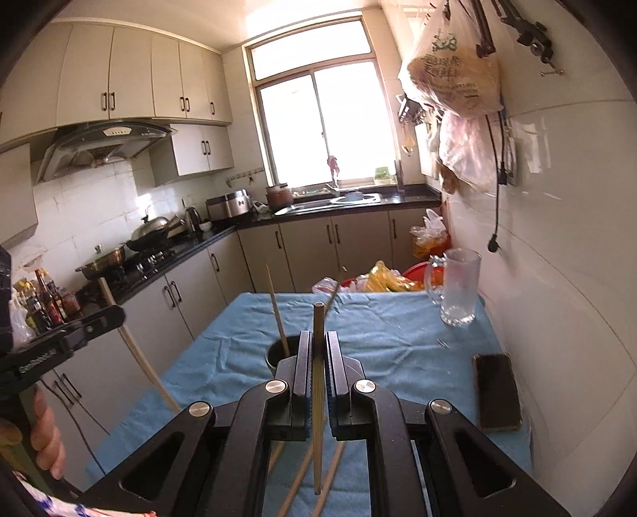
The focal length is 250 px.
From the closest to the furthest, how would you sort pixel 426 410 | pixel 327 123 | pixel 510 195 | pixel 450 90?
pixel 426 410, pixel 450 90, pixel 510 195, pixel 327 123

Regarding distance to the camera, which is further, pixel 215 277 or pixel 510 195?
pixel 215 277

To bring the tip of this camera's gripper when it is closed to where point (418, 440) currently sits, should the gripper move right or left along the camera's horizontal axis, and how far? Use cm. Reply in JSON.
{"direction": "right", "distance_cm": 3.1}

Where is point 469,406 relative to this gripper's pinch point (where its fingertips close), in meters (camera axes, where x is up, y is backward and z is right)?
(-0.167, -0.151, 0.238)

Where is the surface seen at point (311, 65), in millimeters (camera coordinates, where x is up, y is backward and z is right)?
(1850, -1561, -25)

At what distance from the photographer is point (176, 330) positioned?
46.06 inches

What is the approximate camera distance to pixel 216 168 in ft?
6.074

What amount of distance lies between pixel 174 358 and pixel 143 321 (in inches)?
11.67

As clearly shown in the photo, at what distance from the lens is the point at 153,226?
4.005 feet

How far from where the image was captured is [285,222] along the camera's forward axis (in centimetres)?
163.1

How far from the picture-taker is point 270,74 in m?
1.697

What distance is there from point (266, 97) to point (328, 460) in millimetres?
2522

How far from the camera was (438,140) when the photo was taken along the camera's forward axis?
76.0 cm

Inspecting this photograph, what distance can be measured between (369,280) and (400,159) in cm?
122.0

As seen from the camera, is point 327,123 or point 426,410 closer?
point 426,410

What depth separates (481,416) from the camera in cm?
25.0

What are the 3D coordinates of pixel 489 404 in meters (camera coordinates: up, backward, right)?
(-0.197, -0.262, 0.267)

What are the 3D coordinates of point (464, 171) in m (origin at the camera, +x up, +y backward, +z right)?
(0.292, -0.549, 0.422)

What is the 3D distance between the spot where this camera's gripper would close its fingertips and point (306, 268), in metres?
1.618

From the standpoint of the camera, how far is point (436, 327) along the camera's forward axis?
1.539 ft

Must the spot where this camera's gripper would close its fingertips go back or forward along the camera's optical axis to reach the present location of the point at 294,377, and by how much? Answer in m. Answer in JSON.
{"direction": "back", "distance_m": 0.045}

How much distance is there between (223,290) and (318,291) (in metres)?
0.832

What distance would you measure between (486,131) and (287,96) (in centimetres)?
194.7

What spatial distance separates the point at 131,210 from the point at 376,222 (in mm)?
1701

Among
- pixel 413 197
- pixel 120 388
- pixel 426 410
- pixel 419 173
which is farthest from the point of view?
pixel 419 173

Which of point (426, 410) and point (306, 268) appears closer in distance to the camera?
point (426, 410)

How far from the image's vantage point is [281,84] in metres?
1.734
